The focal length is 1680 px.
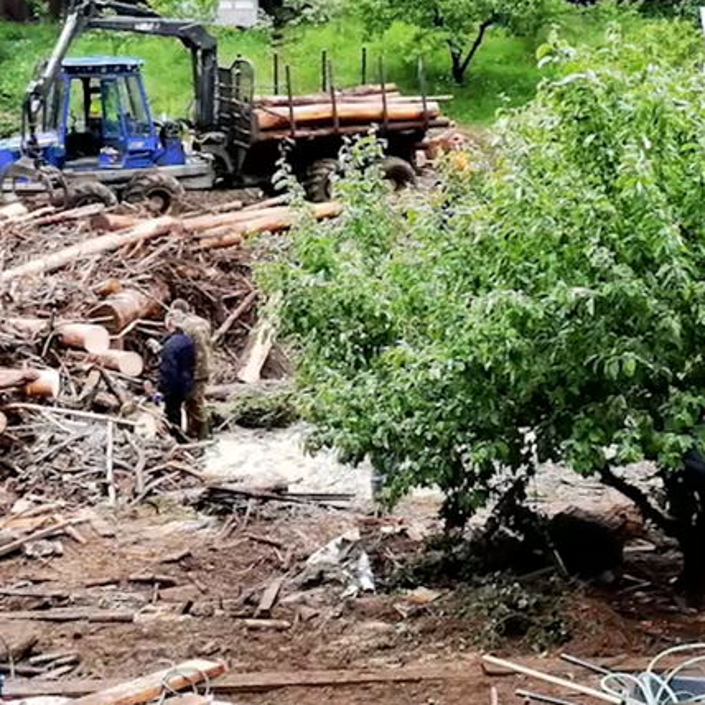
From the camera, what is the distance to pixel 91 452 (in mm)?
16137

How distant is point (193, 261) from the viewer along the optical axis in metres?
21.8

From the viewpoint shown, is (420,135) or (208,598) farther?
(420,135)

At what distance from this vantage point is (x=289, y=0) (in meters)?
39.9

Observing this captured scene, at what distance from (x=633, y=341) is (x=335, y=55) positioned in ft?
91.9

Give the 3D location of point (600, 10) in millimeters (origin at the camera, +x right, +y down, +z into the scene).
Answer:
(5809, -8016, 39869)

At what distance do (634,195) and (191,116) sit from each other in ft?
64.4

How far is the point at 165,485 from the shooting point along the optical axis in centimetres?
1600

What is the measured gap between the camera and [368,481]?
16.6 m

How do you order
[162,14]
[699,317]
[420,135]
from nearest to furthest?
[699,317] < [420,135] < [162,14]

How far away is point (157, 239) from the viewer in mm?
21951

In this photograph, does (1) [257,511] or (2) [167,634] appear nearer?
(2) [167,634]

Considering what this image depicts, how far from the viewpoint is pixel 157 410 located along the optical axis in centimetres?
1752

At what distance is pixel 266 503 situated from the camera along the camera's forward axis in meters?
15.6

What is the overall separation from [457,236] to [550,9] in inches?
972

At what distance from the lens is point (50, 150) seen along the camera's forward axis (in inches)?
1019

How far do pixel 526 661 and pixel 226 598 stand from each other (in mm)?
2717

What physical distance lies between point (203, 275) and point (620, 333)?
431 inches

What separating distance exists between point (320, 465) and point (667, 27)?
13.5 m

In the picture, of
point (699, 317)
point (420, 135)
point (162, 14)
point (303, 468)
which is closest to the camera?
point (699, 317)

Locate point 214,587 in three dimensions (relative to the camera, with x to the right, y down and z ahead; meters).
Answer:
(-1.11, 1.90, 13.57)

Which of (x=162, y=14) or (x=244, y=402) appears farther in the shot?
(x=162, y=14)

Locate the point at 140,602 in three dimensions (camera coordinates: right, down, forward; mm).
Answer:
(-1670, 1970, 13194)
